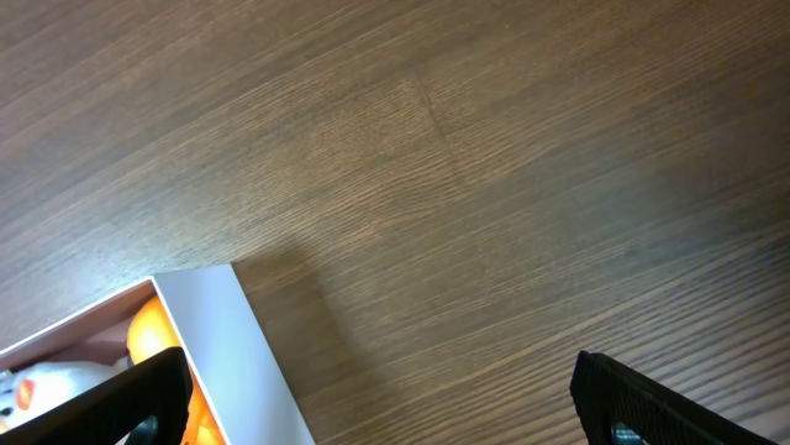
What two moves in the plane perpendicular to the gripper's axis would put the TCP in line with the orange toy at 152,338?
The gripper should go 6.0 inches to the left and 4.0 inches down.
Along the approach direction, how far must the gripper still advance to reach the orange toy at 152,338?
That'd be 5.0 inches.
